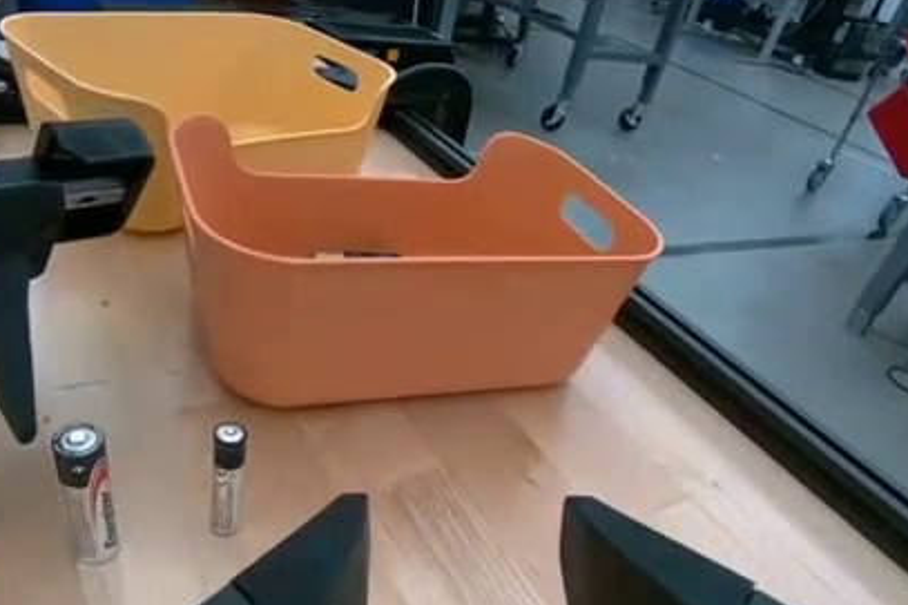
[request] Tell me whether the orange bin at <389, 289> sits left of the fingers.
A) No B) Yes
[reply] B
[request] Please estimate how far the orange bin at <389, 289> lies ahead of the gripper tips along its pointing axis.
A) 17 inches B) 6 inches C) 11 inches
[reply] B
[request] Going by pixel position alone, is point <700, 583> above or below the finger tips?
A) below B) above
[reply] A
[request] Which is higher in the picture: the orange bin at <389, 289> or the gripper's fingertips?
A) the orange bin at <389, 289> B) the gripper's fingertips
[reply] A
